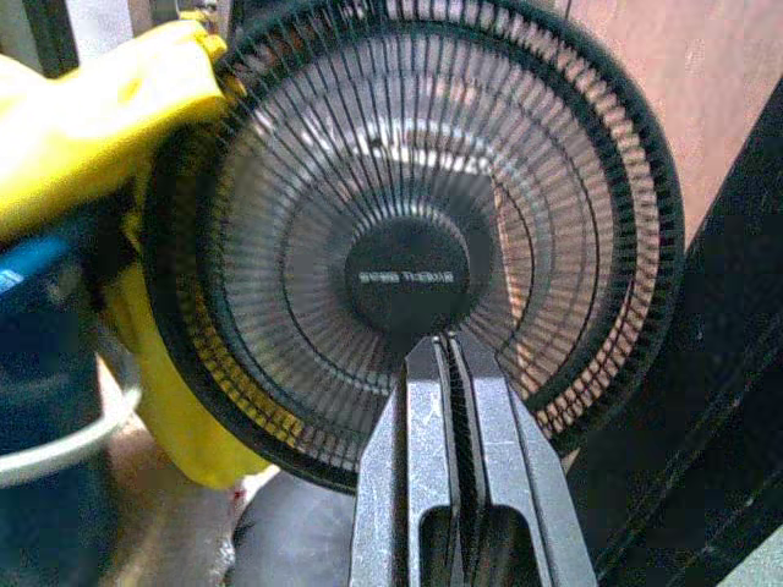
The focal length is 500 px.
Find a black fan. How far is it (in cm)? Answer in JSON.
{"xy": [422, 168], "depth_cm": 32.6}
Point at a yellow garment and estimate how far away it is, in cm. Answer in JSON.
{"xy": [80, 133], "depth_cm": 22.9}
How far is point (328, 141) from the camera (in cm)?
32.4
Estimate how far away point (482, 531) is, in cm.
7.1
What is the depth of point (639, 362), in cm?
34.8
